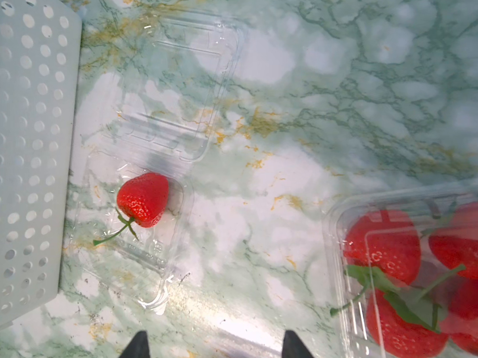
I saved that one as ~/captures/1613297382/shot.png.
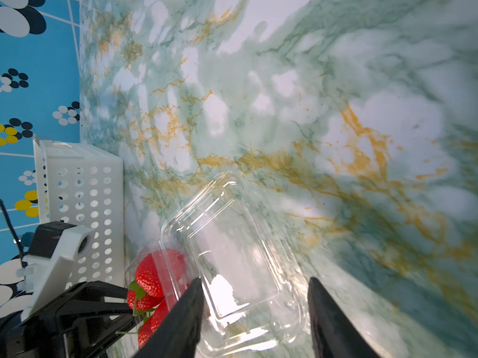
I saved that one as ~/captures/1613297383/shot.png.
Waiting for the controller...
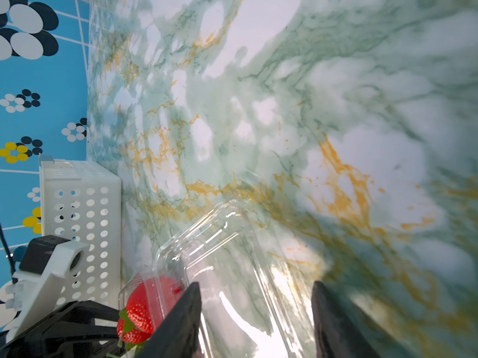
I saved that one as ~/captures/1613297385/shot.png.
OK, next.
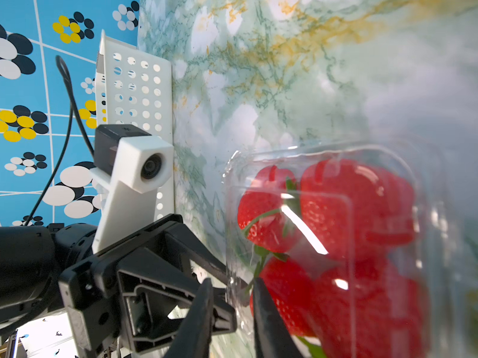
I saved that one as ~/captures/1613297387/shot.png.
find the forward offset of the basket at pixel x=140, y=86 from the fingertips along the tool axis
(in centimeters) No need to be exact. About 22cm
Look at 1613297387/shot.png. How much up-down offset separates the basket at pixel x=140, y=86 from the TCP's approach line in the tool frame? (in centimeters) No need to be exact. 7cm up
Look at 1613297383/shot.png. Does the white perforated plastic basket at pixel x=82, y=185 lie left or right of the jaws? Left
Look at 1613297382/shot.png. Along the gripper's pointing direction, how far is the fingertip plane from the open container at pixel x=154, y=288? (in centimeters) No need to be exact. About 12cm
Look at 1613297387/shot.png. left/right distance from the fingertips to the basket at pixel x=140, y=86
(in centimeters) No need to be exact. 11cm to the left
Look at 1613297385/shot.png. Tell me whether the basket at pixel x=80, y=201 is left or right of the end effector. Left
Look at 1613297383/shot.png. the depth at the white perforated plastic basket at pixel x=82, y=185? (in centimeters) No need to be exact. About 26cm
